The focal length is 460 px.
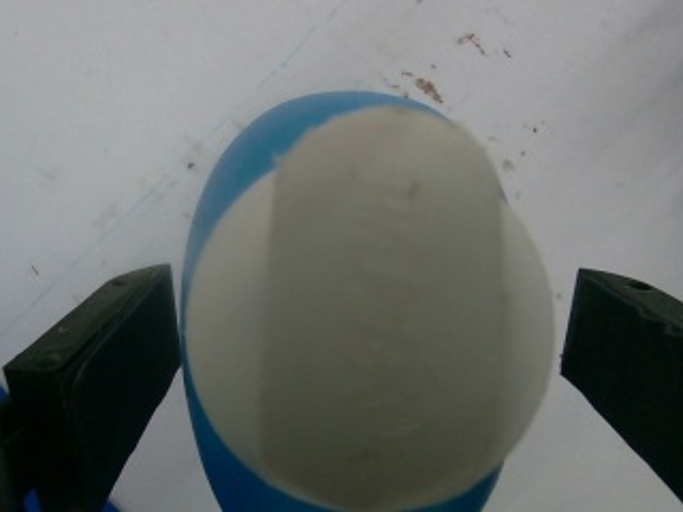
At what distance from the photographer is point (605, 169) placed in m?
0.24

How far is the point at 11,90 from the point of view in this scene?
0.751 ft

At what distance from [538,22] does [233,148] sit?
0.17m

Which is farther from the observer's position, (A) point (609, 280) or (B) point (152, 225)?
(B) point (152, 225)

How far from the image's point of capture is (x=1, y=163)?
0.23 metres

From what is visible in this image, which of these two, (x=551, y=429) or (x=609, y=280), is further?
(x=551, y=429)

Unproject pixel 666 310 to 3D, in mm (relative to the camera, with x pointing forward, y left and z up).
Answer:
(78, -53, -9)

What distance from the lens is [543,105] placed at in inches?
9.31

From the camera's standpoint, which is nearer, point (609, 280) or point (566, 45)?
point (609, 280)

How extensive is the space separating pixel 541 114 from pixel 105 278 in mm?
233

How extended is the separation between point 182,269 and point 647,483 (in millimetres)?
251

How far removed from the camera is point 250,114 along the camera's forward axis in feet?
0.76

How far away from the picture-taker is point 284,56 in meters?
0.23

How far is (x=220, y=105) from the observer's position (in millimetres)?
231

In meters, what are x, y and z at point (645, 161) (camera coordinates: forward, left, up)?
(0.236, -0.152, 0.047)

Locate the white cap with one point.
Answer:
(372, 297)

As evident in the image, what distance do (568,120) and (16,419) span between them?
9.97 inches

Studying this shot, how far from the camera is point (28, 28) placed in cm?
23.1
